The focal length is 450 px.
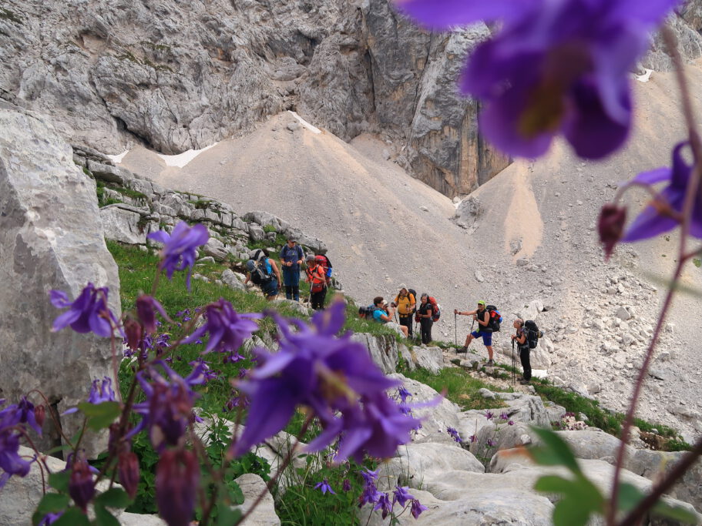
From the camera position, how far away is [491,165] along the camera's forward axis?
51.2 meters

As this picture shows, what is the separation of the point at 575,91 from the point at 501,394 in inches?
510

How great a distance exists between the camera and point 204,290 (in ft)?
39.3

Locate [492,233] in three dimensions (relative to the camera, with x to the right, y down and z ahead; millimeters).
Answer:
(13114, -2723, 41570)

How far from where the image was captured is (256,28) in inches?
2320

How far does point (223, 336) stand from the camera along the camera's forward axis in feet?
4.15

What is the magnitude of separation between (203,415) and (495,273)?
35049 mm

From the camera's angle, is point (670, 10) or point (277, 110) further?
point (277, 110)

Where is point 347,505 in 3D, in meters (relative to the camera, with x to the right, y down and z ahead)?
(-0.03, 2.13, 3.94)

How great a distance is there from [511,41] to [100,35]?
2331 inches

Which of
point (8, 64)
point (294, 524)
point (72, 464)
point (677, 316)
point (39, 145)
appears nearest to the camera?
point (72, 464)

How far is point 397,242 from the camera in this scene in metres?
37.4

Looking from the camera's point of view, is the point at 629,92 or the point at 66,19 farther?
the point at 66,19

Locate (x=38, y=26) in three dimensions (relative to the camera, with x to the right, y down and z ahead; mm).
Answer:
(-31391, -23755, 45457)

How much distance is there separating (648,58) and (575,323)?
43.5 meters

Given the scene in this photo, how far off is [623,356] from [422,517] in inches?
906

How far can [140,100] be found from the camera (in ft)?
155

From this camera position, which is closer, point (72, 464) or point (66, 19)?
point (72, 464)

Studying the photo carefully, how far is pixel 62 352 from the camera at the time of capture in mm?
3735

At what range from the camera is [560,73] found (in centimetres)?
44

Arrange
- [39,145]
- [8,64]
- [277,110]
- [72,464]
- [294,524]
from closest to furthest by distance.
[72,464]
[294,524]
[39,145]
[8,64]
[277,110]

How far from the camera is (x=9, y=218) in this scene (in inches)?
159

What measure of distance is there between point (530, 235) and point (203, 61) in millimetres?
40580
